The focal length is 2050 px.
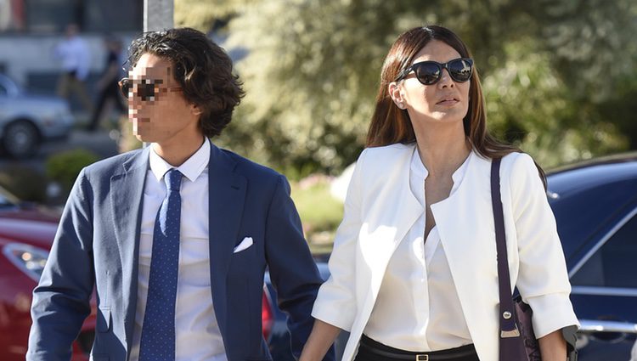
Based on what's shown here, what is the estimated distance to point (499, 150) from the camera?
5.48 meters

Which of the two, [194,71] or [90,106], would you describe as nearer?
[194,71]

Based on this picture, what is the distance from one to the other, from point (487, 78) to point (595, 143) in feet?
7.23

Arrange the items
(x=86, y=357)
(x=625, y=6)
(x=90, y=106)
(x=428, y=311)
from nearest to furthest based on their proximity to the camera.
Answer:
(x=428, y=311)
(x=86, y=357)
(x=625, y=6)
(x=90, y=106)

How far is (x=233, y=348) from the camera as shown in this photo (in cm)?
538

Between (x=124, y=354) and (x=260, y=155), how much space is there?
86.6 feet

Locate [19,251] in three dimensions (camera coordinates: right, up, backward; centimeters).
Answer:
(-152, -36, -1042)

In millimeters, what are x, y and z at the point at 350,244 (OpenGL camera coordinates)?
(88, -177, -5691)

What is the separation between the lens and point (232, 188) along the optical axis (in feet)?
18.3

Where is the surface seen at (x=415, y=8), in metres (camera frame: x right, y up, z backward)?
(1.21, 2.15, -25.52)

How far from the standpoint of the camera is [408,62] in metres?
5.69

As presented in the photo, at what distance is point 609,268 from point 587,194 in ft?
1.37

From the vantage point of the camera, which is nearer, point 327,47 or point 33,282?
point 33,282

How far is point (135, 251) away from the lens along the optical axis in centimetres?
537

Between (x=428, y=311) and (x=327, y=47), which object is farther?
(x=327, y=47)

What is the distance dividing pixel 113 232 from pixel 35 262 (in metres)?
4.97

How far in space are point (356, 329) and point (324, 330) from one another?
0.79 feet

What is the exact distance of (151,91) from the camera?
5.53 m

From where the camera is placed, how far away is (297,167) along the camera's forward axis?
3278 cm

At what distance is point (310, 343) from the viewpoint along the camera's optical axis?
5.69 metres

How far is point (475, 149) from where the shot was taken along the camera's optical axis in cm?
555

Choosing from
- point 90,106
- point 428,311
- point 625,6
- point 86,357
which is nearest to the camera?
point 428,311

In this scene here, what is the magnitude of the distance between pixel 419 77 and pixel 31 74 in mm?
49098
